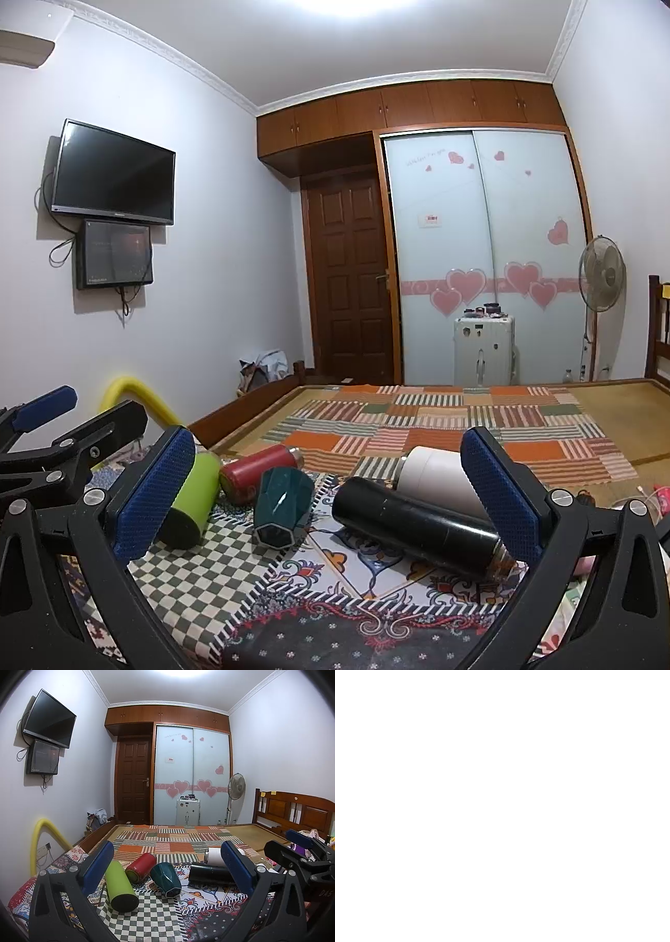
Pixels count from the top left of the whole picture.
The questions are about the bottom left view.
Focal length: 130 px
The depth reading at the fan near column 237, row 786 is 5.9 feet.
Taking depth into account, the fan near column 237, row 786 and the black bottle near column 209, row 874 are 6.0 feet apart.
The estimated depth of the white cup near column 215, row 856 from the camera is 1.2 feet.
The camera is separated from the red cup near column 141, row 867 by 1.1 feet.
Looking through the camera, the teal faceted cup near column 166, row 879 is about 0.9 feet away.
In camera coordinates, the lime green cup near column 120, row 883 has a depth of 0.8 feet.
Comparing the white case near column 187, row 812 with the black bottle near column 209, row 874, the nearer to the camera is the black bottle.
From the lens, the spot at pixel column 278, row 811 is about 3.6 feet away.
